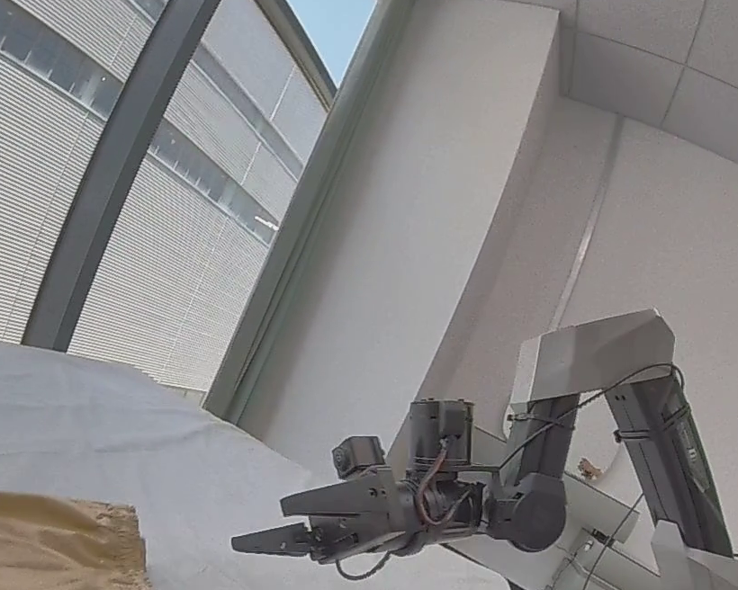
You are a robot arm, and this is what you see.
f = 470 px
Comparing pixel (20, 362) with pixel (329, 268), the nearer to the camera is pixel (20, 362).
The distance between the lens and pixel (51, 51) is 1.1 m.
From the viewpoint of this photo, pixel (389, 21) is 2.5 m away.
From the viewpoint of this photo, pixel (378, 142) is 2.5 m away.
